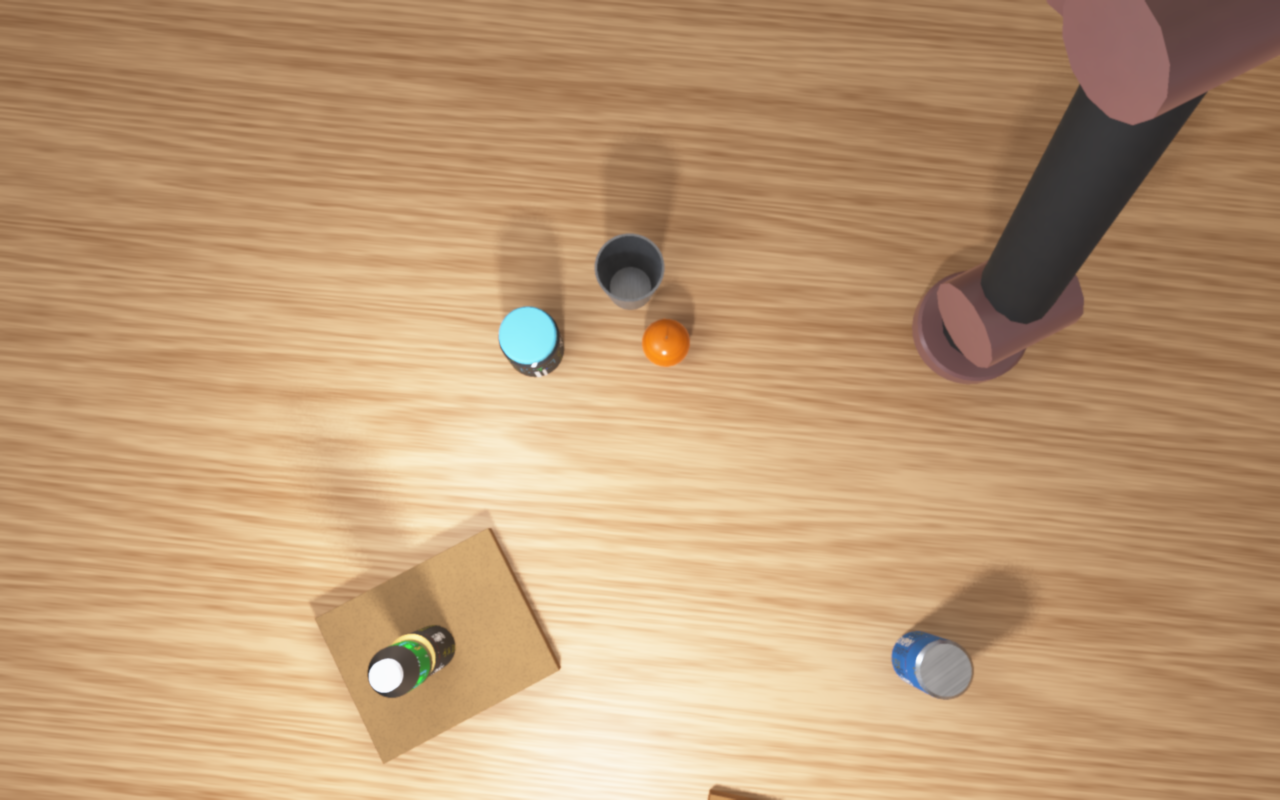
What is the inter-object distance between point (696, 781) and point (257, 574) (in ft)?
1.976

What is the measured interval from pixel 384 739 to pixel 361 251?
0.614 metres

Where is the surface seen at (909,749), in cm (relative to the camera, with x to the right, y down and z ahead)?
(33.0, 42.8, 126.9)

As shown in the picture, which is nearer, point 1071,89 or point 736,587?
point 736,587

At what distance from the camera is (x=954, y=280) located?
1164 mm

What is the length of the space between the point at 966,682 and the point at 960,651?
34 mm

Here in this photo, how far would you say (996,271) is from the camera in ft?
3.544

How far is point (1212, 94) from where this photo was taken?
4.532ft

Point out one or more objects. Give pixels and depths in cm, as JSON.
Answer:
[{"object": "can", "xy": [933, 664], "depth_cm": 116.4}, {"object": "cup", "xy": [629, 270], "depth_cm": 134.7}]

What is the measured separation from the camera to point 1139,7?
663mm

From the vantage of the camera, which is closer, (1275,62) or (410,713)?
(410,713)

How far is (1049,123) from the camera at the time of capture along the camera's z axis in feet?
4.516

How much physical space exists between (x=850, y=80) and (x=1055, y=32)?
0.936 ft

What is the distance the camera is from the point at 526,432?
132.3cm

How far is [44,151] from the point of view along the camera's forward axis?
1375mm

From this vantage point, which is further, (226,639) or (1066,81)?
(1066,81)

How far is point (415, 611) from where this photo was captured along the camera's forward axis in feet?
4.137

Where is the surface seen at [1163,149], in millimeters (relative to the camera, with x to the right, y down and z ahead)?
(410, -196, 813)
